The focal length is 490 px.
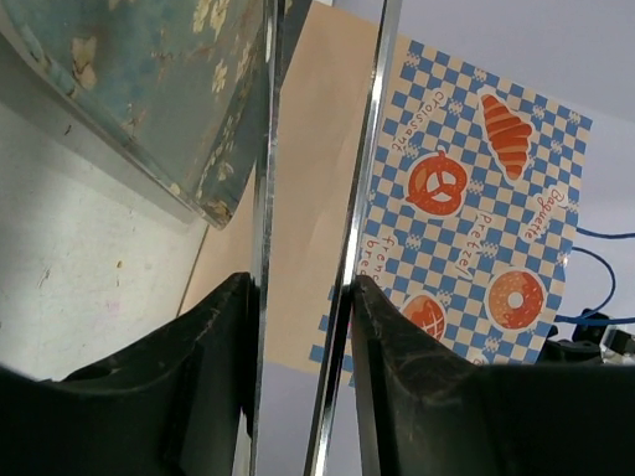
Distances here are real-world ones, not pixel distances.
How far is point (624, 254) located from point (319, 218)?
767mm

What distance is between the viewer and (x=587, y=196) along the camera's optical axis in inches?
35.07

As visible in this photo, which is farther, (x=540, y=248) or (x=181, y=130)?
(x=540, y=248)

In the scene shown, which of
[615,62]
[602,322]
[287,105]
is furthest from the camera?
[615,62]

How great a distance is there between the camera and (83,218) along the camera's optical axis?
0.159 meters

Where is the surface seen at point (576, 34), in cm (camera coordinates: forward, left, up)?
(74.7, -40.5, 31.9)

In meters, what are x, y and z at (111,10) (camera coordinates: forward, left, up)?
(0.123, 0.053, 0.058)

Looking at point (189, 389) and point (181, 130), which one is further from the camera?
point (181, 130)

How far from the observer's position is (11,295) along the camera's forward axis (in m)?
0.131

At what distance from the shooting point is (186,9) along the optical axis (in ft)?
0.558

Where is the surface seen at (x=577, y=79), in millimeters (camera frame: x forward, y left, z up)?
(859, -466, 283)

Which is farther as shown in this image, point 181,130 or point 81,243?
point 181,130

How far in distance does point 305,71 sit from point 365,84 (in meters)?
0.049

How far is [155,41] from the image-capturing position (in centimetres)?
15.6

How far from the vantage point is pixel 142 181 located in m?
0.200

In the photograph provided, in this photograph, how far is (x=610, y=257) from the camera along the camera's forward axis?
2.922ft

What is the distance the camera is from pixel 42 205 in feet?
0.431

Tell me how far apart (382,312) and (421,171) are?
0.304 meters

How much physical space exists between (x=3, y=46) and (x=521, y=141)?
15.11 inches

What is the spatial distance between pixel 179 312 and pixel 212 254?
0.162ft

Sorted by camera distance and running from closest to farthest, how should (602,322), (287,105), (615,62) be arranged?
(287,105) < (602,322) < (615,62)

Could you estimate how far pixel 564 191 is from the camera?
39.6 cm

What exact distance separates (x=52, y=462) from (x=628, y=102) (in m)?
1.064
